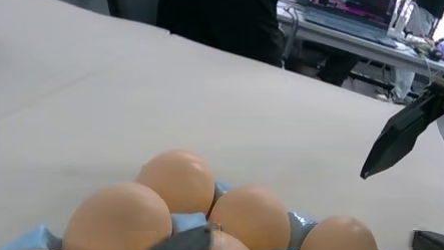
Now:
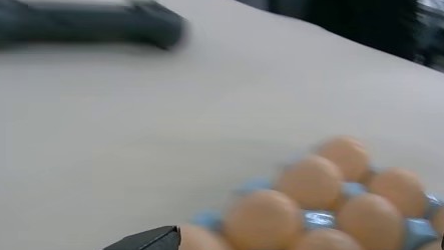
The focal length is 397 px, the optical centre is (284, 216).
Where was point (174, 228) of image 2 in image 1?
on the gripper
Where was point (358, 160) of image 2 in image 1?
[197, 176]
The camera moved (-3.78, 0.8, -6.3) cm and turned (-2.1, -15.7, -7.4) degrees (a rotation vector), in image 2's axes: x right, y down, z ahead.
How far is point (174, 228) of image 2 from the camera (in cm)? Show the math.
Same point in image 1: it moves with the camera, so can't triangulate
Estimated depth: about 10.2 cm
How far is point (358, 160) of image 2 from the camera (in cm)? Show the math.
Same point in image 1: (197, 176)
Lens distortion: small
With the camera's turn undone = (197, 176) rotated by (2.1, 15.7, 7.4) degrees = (313, 158)
Disparity in x = 313 - 358 = -45 px
Pixels from centre = 313 - 284 = 29 px
Depth = (focal length * move right - pixels from centre * move ahead) / disparity = (397 * (-3.78) - 29 * (-6.3)) / (-45) = (-1500.66 - (-182.7)) / (-45) = -1317.96 / (-45) = 29.3 cm
